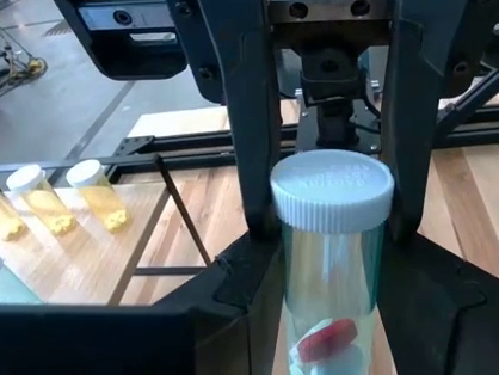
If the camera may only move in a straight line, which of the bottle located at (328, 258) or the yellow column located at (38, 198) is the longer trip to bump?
The yellow column.
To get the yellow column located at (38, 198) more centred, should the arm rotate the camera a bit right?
No.
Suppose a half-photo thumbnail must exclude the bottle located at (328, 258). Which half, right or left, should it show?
Left.
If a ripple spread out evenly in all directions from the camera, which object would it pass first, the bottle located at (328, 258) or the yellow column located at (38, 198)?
The bottle.
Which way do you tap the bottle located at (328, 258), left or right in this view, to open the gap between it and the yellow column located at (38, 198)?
Right.
